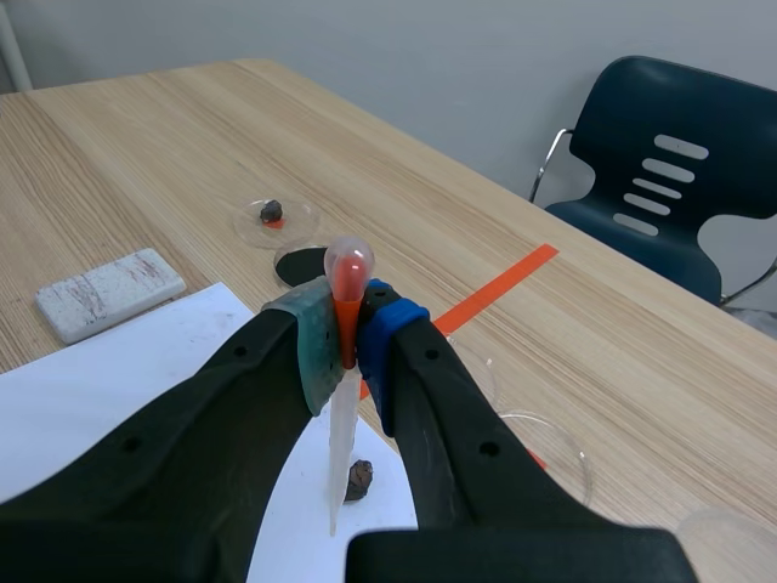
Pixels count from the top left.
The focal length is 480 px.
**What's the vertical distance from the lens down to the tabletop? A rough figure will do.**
31 centimeters

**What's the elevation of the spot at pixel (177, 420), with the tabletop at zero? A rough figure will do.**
25 centimeters

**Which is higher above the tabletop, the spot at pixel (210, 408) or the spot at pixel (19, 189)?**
the spot at pixel (210, 408)

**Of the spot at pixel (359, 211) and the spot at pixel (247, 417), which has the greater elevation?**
the spot at pixel (247, 417)

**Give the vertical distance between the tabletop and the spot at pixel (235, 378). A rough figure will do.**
25 centimeters

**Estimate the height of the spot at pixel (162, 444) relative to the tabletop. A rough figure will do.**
25 centimeters

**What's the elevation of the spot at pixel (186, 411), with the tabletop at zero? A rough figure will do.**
25 centimeters

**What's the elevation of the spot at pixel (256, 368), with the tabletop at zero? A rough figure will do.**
24 centimeters

